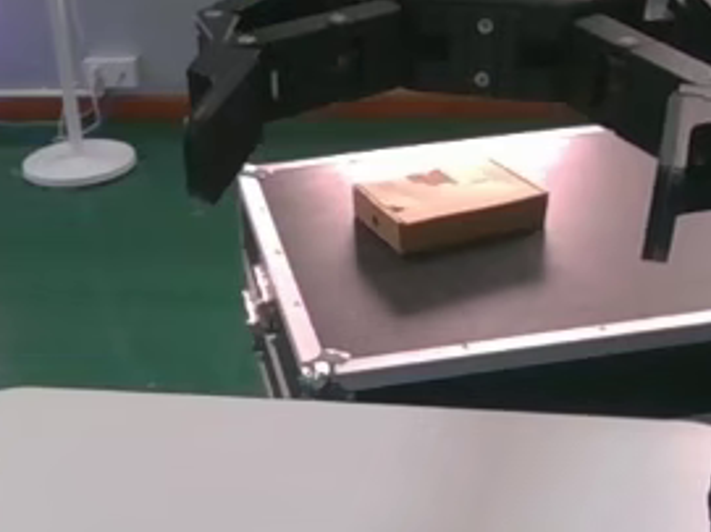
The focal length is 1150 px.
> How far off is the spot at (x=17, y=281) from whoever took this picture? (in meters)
2.767 meters.
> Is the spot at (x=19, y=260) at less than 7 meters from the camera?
Yep.
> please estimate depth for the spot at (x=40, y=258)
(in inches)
113.9 inches.
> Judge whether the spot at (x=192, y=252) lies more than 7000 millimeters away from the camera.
Nope.
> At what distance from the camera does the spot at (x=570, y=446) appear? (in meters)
0.835 meters.
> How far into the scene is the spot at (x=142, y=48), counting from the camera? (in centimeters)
361.7 centimeters.
